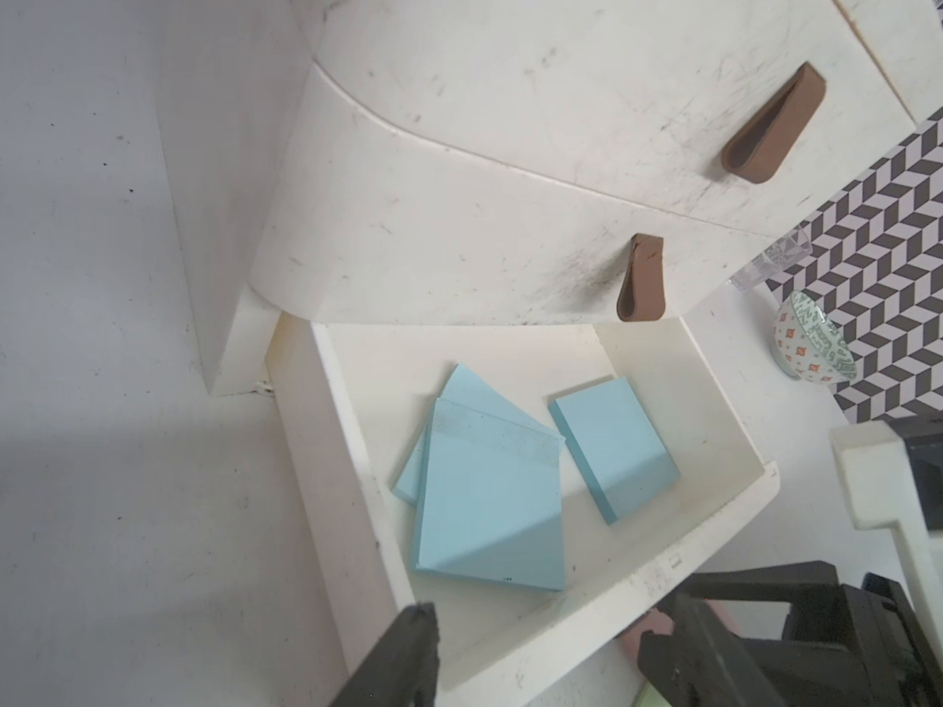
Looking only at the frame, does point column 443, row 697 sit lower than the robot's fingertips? Yes
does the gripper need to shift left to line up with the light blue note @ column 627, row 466 No
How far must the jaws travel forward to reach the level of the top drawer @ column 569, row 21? 6.3 centimeters
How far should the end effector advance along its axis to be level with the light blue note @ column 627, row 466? 18.2 centimeters
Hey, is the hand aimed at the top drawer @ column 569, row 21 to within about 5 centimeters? No
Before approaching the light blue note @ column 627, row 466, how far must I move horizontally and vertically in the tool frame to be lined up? Right: 5.8 centimeters and down: 12.3 centimeters
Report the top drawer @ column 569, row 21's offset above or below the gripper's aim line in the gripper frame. Up: 9.8 centimeters
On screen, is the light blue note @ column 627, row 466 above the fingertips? Yes
